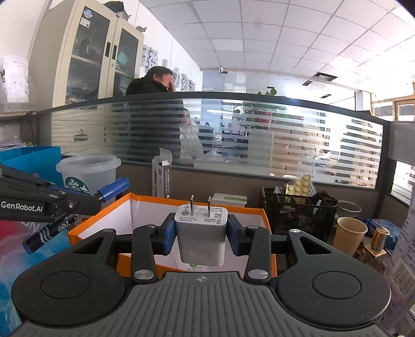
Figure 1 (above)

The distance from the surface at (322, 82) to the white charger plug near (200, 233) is 218.8 in.
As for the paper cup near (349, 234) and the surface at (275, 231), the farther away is the surface at (275, 231).
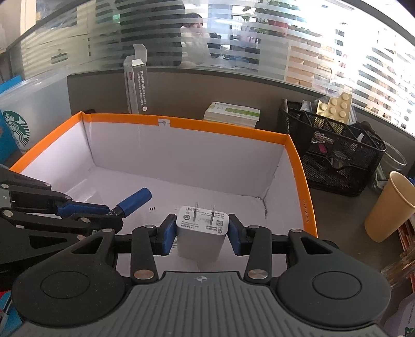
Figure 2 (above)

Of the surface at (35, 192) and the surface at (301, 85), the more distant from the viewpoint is the surface at (301, 85).
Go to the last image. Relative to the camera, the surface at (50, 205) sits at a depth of 4.8 in.
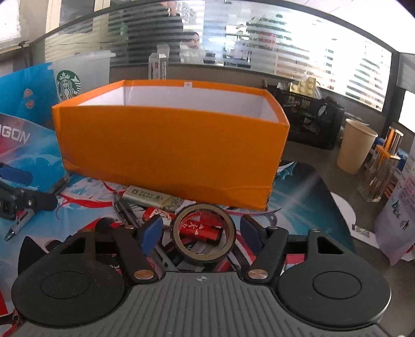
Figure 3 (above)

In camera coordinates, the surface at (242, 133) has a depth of 6.4 in.
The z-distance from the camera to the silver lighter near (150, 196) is 8.1 in.
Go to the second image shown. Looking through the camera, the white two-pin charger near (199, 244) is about 5.0 in away.
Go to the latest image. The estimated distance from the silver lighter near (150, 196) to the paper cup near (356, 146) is 14.0 in.
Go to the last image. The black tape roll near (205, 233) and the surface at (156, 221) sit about 2.5 in from each other.
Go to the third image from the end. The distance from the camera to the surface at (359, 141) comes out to 16.1 in.
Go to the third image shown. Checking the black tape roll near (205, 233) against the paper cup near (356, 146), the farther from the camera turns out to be the paper cup.
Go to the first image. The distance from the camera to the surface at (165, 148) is 22.2 in.
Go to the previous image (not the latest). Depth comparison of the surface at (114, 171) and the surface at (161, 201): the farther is the surface at (114, 171).
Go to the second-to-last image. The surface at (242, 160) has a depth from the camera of 8.8 in.
